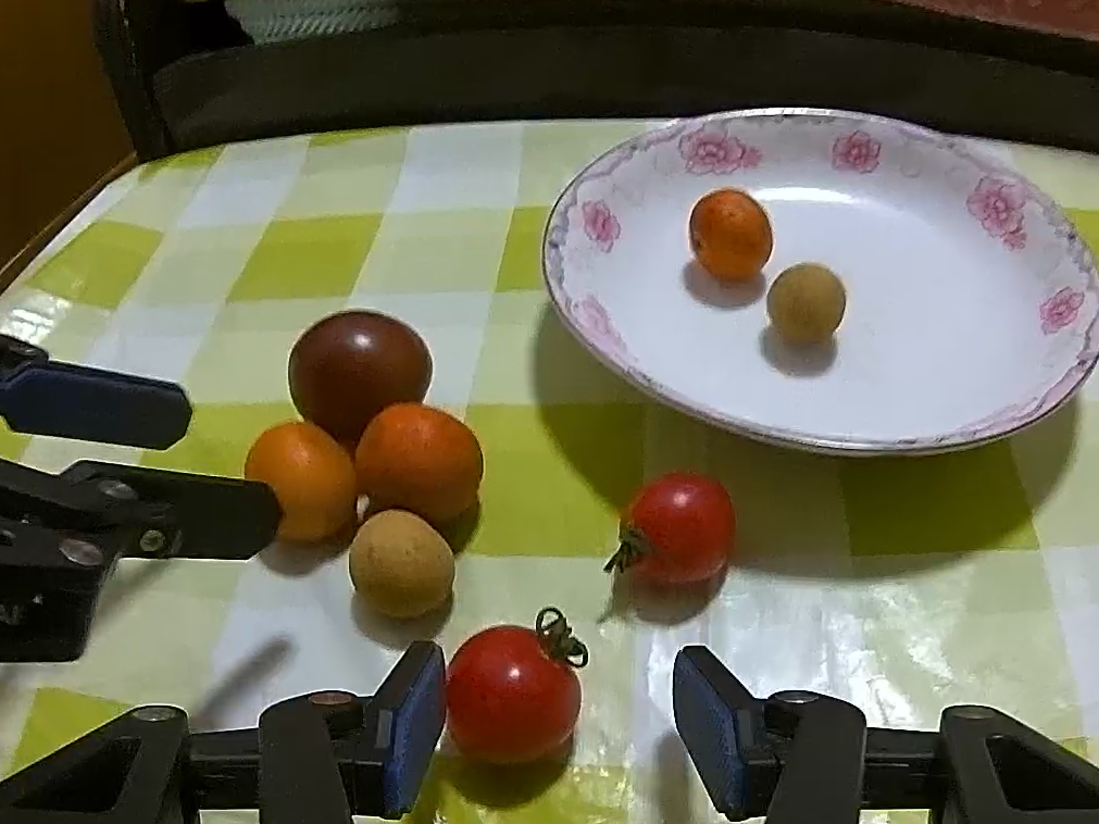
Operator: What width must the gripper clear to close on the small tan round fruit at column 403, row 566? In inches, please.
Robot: 1.1 inches
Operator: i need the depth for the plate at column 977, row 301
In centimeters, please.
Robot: 24.1 centimeters
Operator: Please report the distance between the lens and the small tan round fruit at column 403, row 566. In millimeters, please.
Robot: 187 millimeters
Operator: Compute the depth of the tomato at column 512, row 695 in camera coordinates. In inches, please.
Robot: 5.9 inches
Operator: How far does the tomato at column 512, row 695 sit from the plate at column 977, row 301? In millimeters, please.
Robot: 201 millimeters
